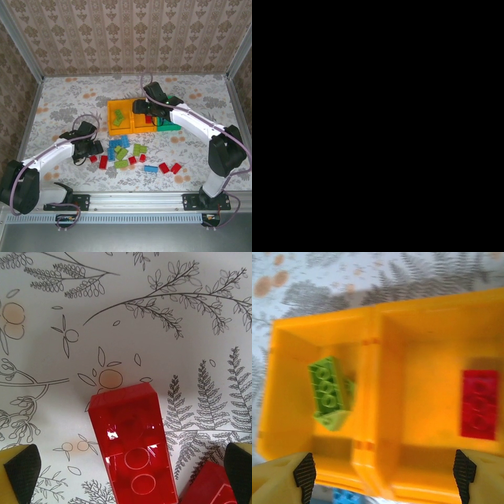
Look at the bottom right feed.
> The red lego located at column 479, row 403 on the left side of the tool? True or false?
False
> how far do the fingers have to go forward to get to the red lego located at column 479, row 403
4.0 inches or so.
